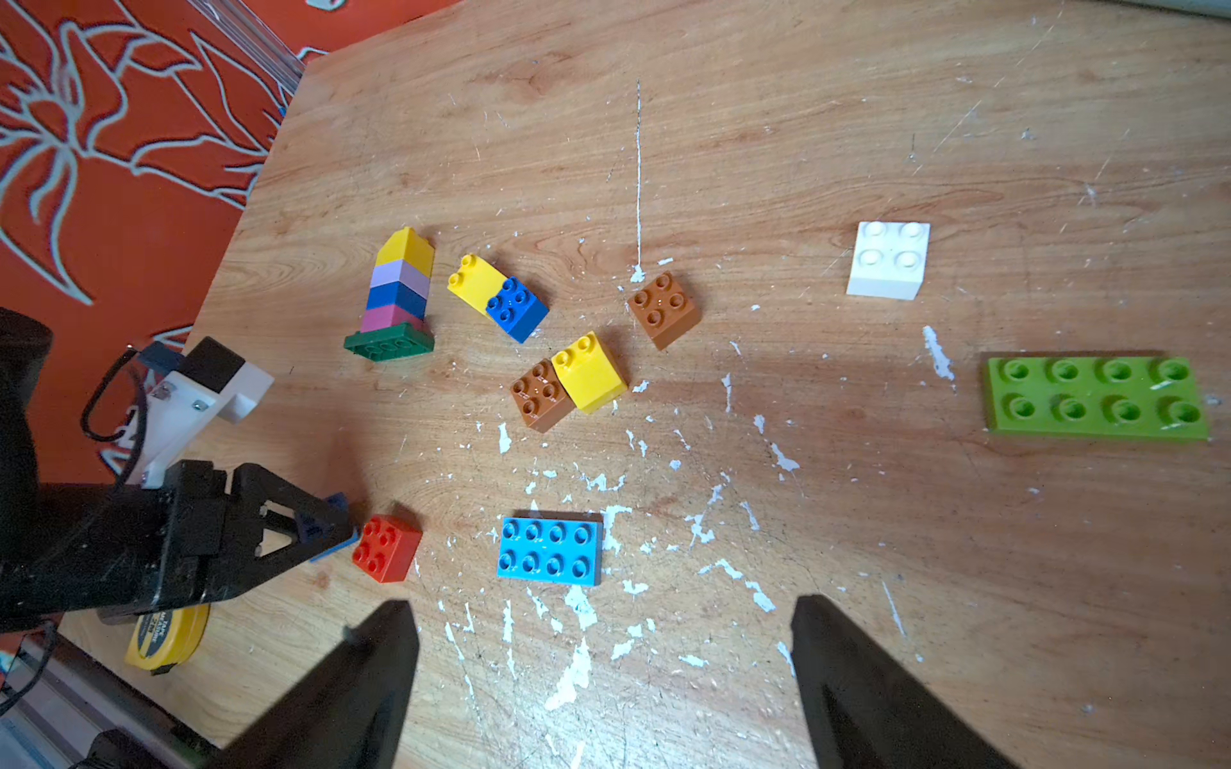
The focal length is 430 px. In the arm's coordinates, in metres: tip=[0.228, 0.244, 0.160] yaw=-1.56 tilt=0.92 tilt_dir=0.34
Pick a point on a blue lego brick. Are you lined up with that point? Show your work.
Blue lego brick: pixel (549, 551)
Going straight down, the gripper lands at: (715, 589)
Gap right in the image ~ -0.092 m
Gap up in the image ~ 0.017 m
Image right, in the arm's axes = (cos(yaw), sin(yaw)) = (cos(-1.56), sin(-1.56)) = (0.011, -1.000)
Image up, in the arm's axes = (-sin(yaw), cos(yaw)) = (1.000, 0.011)
Move = gap right * image right + gap up * image up = -0.092 * (0.011, -1.000) + 0.017 * (1.000, 0.011) = (0.016, 0.092) m
Goal = tip + move = (0.228, 0.244) + (0.016, 0.092) = (0.244, 0.336) m
Distance to move = sqrt(0.016**2 + 0.092**2) = 0.093 m
Lined up (within 0.02 m)? 0.093 >= 0.02, so no
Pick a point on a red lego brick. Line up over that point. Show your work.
Red lego brick: pixel (386, 548)
Going straight down, the gripper lands at: (715, 589)
Gap right in the image ~ -0.208 m
Gap up in the image ~ 0.017 m
Image right, in the arm's axes = (cos(yaw), sin(yaw)) = (cos(-1.56), sin(-1.56)) = (0.011, -1.000)
Image up, in the arm's axes = (-sin(yaw), cos(yaw)) = (1.000, 0.011)
Move = gap right * image right + gap up * image up = -0.208 * (0.011, -1.000) + 0.017 * (1.000, 0.011) = (0.015, 0.208) m
Goal = tip + move = (0.228, 0.244) + (0.015, 0.208) = (0.243, 0.452) m
Distance to move = sqrt(0.015**2 + 0.208**2) = 0.209 m
Lined up to begin with (within 0.02 m)? 0.209 >= 0.02, so no
